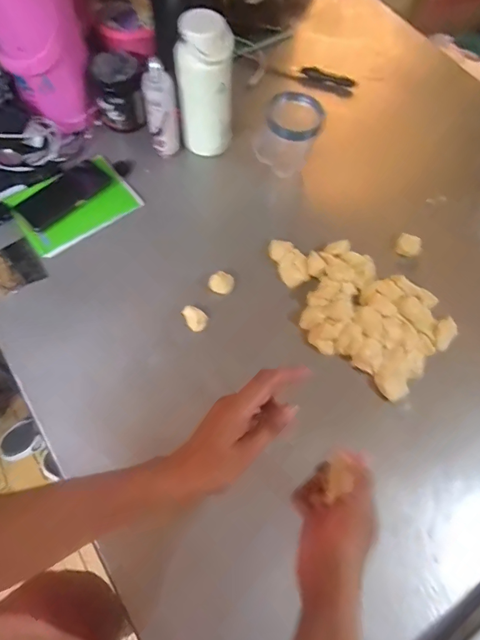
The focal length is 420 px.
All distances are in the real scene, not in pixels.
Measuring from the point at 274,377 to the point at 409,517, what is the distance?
38.2 cm

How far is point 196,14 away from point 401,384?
0.656 metres

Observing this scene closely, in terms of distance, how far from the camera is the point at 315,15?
3.775 feet

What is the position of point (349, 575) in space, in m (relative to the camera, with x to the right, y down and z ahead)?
(0.094, 0.220, 0.360)

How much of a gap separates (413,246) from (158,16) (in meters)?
0.612

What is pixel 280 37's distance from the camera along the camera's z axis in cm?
103.1

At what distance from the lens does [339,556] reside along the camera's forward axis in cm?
36.8

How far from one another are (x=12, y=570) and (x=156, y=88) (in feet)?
2.335

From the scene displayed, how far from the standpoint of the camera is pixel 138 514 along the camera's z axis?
0.385m

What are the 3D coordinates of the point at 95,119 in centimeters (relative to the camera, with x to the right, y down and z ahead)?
(-29.8, -41.2, 86.0)

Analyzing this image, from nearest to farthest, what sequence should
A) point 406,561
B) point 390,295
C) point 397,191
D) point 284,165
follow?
point 406,561 → point 390,295 → point 284,165 → point 397,191

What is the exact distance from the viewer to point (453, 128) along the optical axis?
3.049ft

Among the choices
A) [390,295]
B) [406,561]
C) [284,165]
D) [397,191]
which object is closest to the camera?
[406,561]

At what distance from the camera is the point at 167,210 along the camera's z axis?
87.2 centimetres

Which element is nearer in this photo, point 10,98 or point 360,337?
point 360,337

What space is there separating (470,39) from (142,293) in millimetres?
1721

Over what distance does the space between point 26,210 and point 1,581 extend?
628mm

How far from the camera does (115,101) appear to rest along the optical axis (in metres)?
0.807

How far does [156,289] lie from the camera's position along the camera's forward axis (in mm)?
935

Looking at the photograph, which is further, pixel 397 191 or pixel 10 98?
pixel 397 191

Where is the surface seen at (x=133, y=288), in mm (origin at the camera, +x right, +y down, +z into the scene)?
(-232, -70, 912)

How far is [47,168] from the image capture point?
806mm

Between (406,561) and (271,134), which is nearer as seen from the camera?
(406,561)
